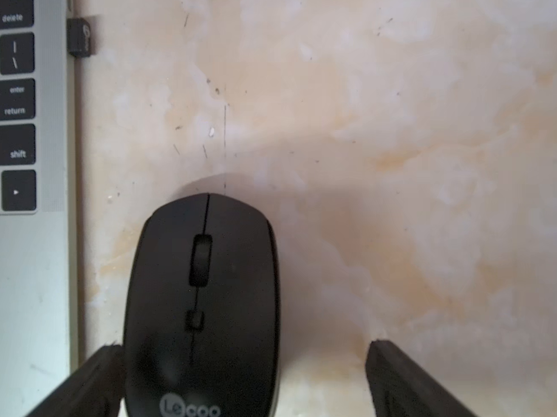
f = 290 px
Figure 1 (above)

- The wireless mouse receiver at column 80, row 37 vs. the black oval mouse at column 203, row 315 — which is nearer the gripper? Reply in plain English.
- the black oval mouse
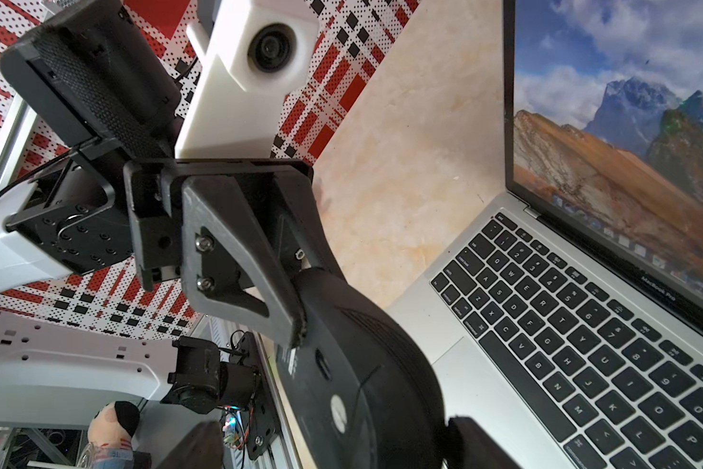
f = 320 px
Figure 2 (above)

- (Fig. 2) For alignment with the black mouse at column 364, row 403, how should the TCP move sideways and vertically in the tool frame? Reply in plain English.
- About 9 millimetres to the right and 14 millimetres up.
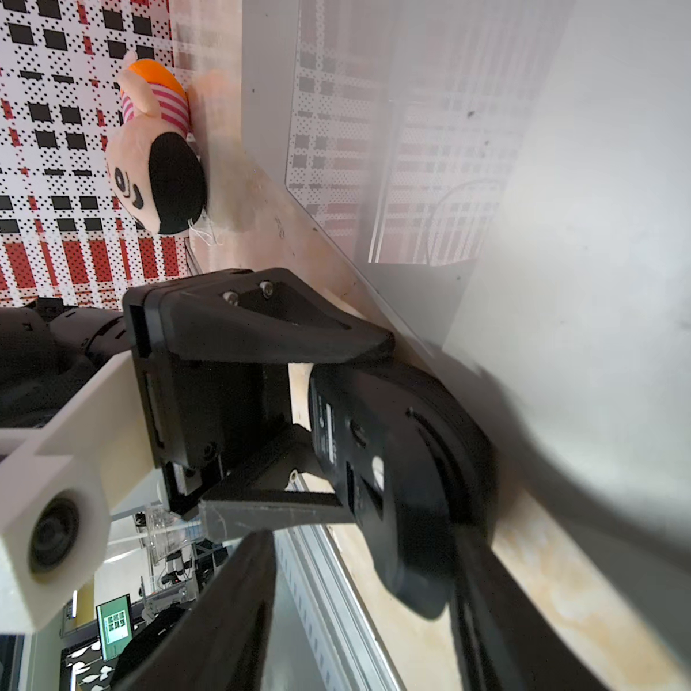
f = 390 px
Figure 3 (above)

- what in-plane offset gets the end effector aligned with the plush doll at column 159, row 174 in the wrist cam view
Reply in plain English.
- 208 millimetres to the left and 52 millimetres up to line up with the plush doll at column 159, row 174.
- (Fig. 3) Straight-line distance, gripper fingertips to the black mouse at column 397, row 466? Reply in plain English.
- 23 millimetres away.
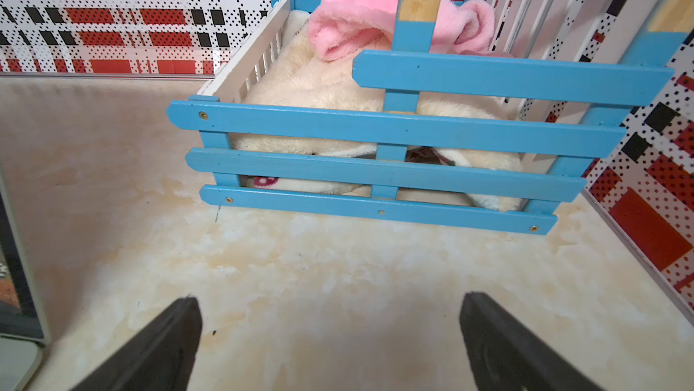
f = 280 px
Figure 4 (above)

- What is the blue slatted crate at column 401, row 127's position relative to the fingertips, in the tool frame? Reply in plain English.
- Go 48 millimetres to the right, 19 millimetres up and 116 millimetres forward.
